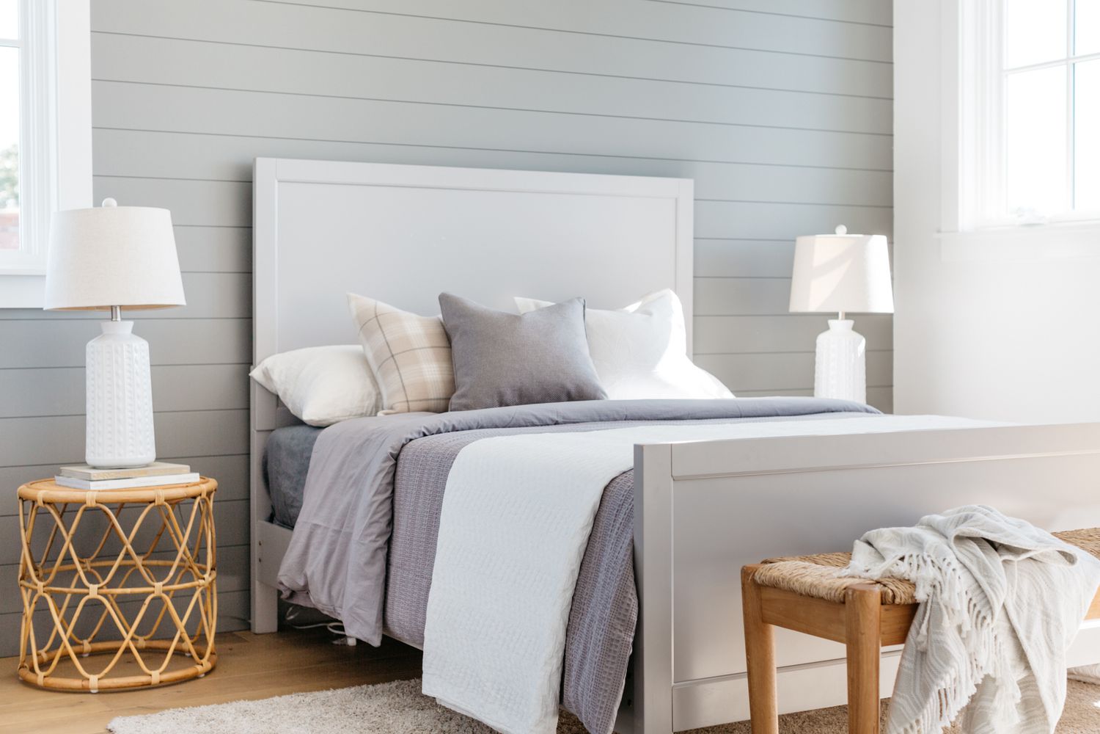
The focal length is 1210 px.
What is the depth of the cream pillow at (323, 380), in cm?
323.2
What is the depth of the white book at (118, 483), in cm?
292.4
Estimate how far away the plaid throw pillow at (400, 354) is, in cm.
321.5
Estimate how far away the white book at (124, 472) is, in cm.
295.5
